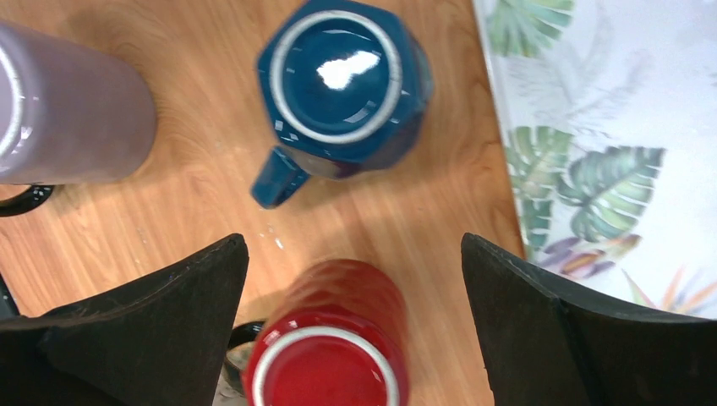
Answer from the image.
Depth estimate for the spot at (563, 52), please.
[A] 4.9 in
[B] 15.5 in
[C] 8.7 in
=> C
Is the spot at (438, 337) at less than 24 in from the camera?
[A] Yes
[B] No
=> A
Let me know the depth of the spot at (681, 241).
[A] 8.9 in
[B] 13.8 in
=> A
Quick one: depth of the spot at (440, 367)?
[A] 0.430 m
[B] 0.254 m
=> B
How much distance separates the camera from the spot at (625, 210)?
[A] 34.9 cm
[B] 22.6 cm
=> B
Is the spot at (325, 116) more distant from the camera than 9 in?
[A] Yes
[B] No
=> B
